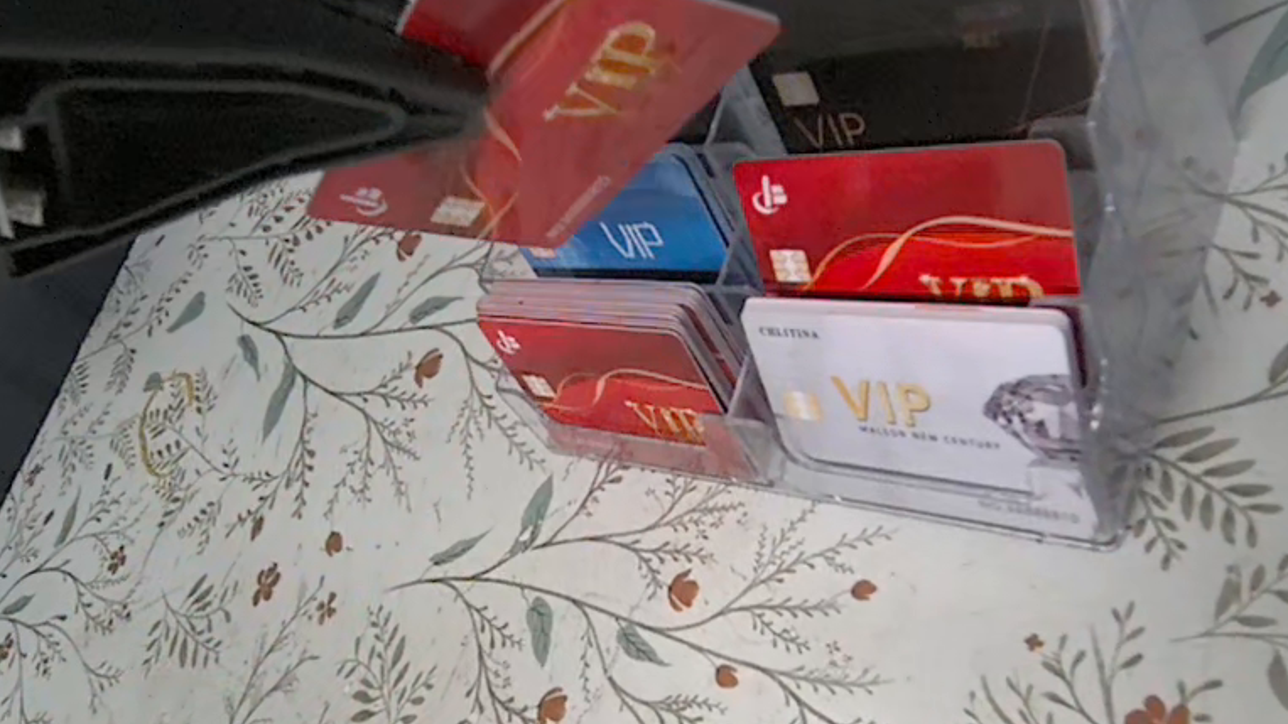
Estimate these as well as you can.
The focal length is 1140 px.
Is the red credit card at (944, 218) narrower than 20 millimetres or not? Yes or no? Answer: No.
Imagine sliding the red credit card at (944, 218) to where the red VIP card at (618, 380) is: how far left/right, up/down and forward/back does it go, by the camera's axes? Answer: Left 76 millimetres, down 26 millimetres, forward 79 millimetres.
